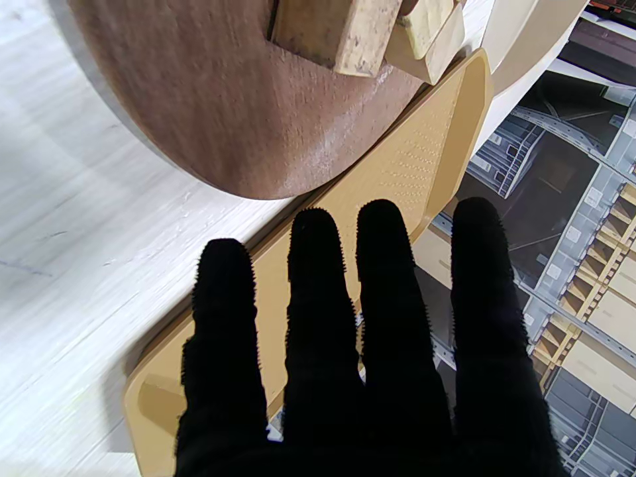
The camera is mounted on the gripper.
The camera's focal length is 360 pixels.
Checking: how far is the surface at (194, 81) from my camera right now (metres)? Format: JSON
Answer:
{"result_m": 0.11}
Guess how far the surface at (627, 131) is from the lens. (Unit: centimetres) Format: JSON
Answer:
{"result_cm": 59}
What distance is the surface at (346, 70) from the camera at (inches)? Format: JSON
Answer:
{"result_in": 5}
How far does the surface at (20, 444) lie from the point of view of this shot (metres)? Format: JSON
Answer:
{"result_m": 0.15}
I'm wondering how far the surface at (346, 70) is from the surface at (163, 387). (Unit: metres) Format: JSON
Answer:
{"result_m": 0.19}
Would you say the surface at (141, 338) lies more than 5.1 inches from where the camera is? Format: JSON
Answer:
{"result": true}
